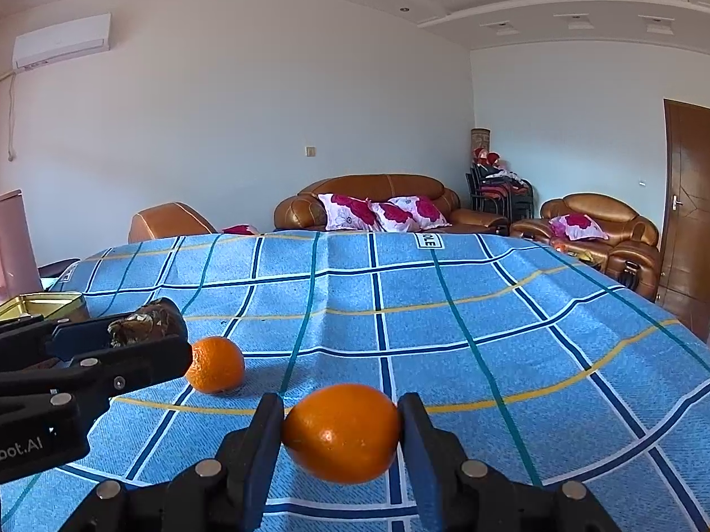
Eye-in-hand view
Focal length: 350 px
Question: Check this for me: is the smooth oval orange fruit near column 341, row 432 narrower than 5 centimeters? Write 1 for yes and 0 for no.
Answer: 1

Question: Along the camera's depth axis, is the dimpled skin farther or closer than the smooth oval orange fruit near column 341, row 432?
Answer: farther

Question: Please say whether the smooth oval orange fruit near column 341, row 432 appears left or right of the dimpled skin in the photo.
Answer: right

